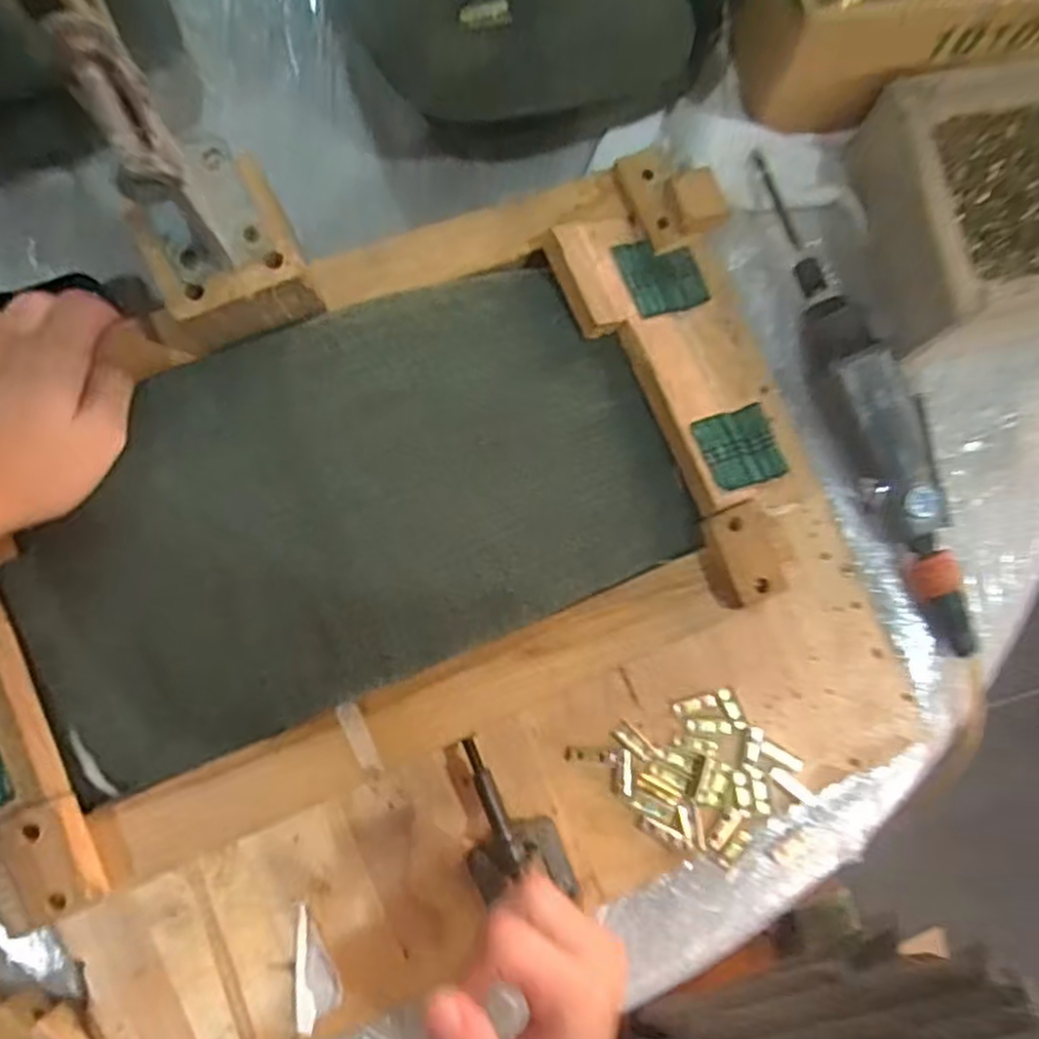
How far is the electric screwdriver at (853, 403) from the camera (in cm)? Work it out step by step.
Edges: (750, 154), (977, 654)
Physical size parallel to the image plane ≈ 37.4 cm
Size in the image = √((977 - 750)² + (654 - 154)²) = 549 px
Focal length ≈ 760 px
Depth = focal length × physical size / size in the image = 760 × 37.4 / 549 = 51.8 cm
